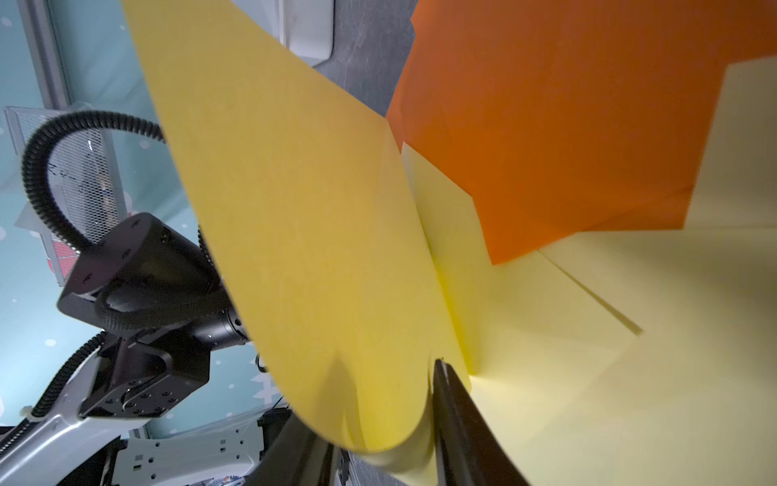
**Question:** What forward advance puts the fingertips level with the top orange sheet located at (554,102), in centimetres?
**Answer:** 7.1 centimetres in the pointing direction.

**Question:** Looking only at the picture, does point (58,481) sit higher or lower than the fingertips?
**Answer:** Point (58,481) is lower in the picture.

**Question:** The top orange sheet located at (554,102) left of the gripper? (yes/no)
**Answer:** no

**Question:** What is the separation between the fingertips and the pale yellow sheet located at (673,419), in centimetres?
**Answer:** My estimate: 10.1 centimetres.

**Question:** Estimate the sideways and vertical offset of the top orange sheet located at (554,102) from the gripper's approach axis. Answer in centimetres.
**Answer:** It's 7.6 centimetres to the right and 8.3 centimetres up.

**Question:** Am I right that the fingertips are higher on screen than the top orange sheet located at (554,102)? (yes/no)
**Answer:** No.

